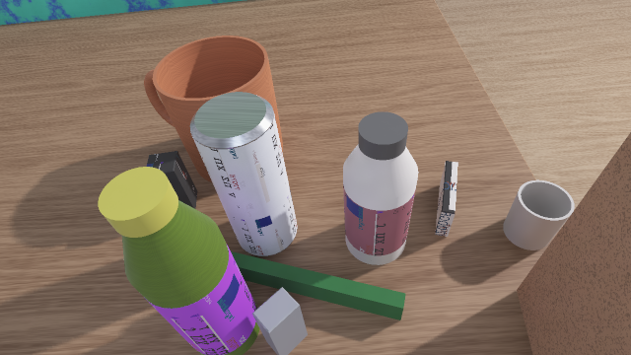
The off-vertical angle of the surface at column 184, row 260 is 22 deg.
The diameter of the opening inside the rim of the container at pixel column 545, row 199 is 0.034 m.
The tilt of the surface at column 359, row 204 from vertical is 0 deg.
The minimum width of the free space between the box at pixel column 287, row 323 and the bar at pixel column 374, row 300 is 0.019 m.
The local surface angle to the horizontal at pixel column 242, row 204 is 90 deg.
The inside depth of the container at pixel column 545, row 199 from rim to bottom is 0.036 m.
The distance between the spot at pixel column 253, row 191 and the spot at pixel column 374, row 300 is 0.113 m.
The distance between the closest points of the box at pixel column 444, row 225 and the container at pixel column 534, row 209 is 0.043 m.
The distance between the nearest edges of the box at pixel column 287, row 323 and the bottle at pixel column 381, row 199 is 0.070 m.
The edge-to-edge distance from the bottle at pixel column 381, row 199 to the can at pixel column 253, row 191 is 0.042 m.
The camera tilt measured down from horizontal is 48 deg.
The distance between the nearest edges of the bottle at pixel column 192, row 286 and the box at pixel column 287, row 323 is 0.009 m.
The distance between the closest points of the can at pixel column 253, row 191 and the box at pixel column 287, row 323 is 0.055 m.
